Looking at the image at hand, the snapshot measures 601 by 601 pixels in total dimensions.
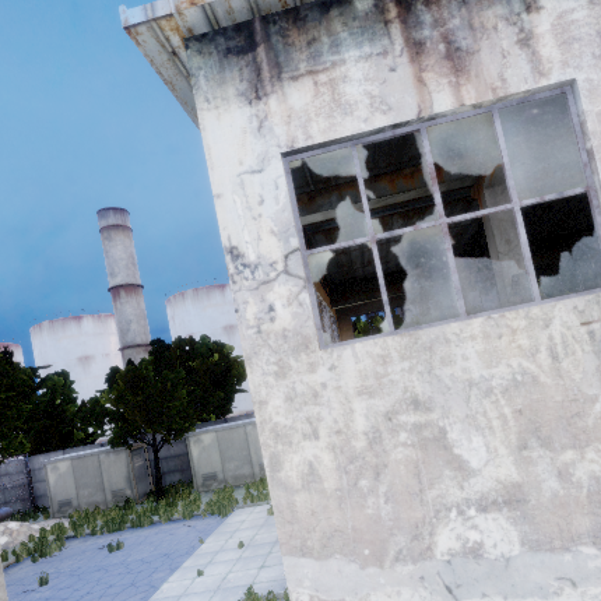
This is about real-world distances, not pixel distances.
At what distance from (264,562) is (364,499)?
9218 millimetres

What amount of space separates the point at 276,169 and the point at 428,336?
2926 millimetres

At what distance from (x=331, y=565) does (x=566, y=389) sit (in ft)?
11.8

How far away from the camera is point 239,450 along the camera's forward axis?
24.8 meters

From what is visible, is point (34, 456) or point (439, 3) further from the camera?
point (34, 456)

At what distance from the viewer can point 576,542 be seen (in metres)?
4.81

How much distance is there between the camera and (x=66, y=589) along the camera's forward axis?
45.3ft

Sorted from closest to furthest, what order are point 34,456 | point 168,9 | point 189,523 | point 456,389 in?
point 456,389 → point 168,9 → point 189,523 → point 34,456

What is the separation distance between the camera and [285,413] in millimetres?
5602

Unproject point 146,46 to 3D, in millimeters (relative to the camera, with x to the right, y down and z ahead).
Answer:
(-2068, -3376, 6659)

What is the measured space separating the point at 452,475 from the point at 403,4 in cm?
600

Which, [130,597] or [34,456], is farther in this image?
[34,456]

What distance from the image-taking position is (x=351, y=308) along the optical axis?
24.0 metres

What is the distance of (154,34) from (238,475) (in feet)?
74.1

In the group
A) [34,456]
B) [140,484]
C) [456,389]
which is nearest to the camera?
[456,389]

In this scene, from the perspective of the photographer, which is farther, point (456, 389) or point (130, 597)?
point (130, 597)

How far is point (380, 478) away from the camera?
5.28m

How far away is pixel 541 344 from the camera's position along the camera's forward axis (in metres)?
5.24

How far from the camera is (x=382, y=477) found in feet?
17.3

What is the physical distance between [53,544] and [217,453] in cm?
878

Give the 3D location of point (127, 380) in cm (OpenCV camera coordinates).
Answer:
(-885, 428, 2322)

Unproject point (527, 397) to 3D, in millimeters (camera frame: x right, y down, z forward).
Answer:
(2751, 1188, 5163)

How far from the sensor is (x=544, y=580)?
15.7 ft
